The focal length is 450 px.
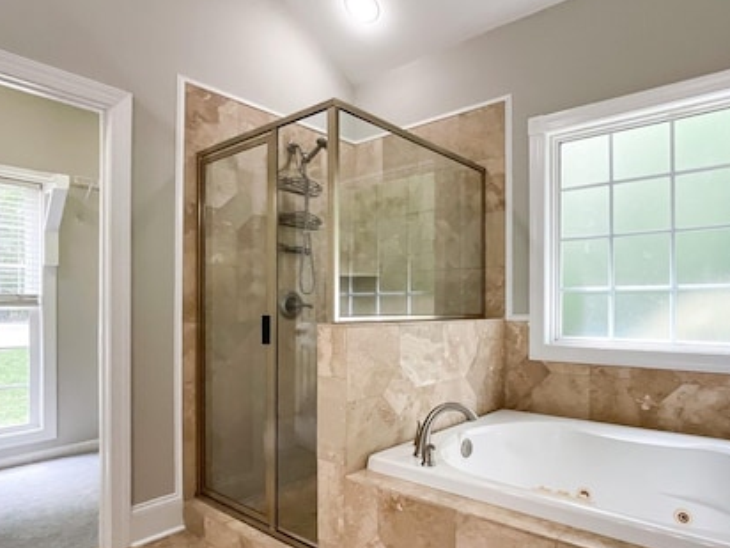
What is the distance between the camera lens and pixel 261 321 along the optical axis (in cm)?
218

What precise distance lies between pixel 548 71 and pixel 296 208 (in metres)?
1.51

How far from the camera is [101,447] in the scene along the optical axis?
209cm

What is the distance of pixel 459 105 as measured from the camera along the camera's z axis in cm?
266

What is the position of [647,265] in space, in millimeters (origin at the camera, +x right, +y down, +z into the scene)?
(1391, -39, 2078)

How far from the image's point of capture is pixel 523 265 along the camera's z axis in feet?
7.76

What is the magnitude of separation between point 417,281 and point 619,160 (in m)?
1.19

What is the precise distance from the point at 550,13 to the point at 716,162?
1130 millimetres

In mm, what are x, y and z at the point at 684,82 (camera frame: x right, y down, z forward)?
(1417, -837, 1898)

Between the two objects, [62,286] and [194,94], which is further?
[62,286]

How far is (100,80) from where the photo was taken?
6.99 feet

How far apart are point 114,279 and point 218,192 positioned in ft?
2.12

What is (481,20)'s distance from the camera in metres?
2.51

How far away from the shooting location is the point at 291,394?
6.81ft

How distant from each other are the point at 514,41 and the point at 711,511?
2.40m

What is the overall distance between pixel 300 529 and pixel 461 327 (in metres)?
1.12

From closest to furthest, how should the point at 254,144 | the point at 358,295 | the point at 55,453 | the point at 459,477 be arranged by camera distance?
the point at 459,477
the point at 358,295
the point at 254,144
the point at 55,453

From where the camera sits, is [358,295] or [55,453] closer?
[358,295]

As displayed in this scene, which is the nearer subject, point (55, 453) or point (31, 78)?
point (31, 78)

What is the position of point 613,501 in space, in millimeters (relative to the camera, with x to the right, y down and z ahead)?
(1059, 961, 1757)

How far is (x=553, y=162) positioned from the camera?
234 centimetres

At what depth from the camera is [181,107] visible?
2.39 meters

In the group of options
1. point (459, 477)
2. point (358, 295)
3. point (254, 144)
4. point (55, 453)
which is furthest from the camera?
point (55, 453)
